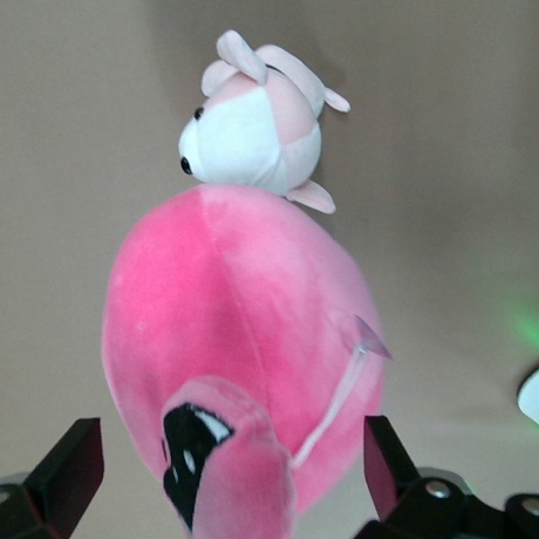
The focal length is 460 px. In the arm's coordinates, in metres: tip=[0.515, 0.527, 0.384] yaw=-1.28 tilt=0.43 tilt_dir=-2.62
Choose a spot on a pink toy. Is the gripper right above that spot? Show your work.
Pink toy: pixel (243, 368)
Going straight down, the gripper lands at: (233, 424)
Offset right in the picture: about 0.005 m
Offset up in the picture: about 0.008 m
Picture right, in the arm's axes = (cos(yaw), sin(yaw)) = (cos(-1.28), sin(-1.28)) = (0.287, -0.958)
Picture up, in the arm's axes = (-sin(yaw), cos(yaw)) = (0.958, 0.287)
Move = offset right * picture right + offset up * picture up = 0.005 * (0.287, -0.958) + 0.008 * (0.958, 0.287) = (0.009, -0.002) m
New position = tip + move = (0.515, 0.527) + (0.009, -0.002) = (0.524, 0.525) m
Distance to move = sqrt(0.009^2 + (-0.002)^2) = 0.009 m
Lined up (within 0.02 m)? 0.009 < 0.02, so yes
